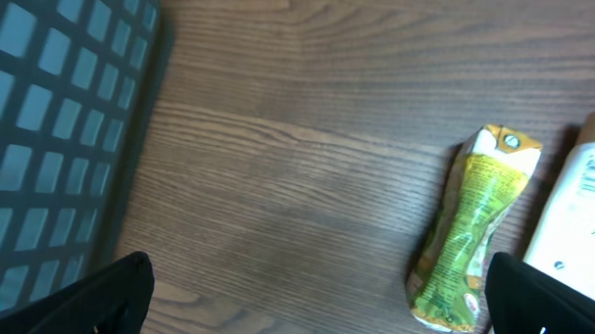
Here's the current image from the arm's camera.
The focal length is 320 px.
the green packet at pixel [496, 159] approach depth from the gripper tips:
0.107 metres
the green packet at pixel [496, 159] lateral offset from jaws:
0.114 metres right
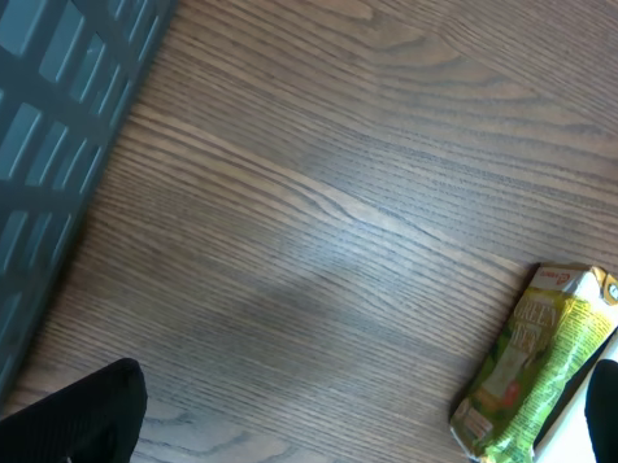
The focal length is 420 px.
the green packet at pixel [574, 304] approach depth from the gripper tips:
0.130 metres
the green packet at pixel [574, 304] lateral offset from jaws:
0.125 metres right
